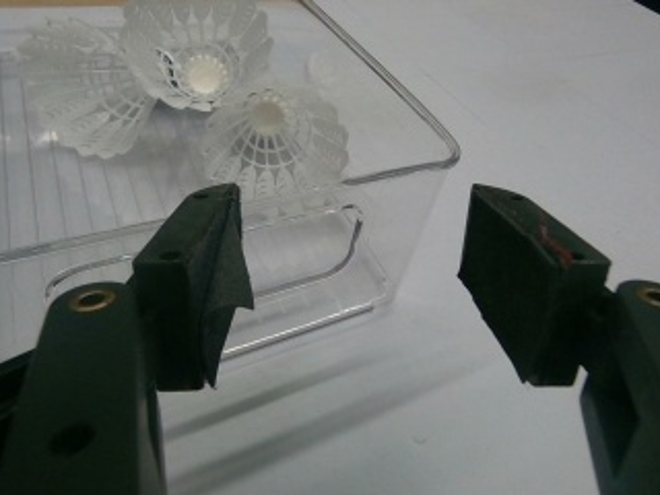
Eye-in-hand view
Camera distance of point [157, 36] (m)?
0.209 m.
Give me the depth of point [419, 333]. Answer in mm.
184 mm.
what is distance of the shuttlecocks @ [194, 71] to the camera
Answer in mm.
228 mm.
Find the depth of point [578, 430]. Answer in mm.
166 mm.
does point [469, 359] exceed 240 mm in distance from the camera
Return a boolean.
False
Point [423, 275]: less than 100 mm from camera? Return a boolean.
False
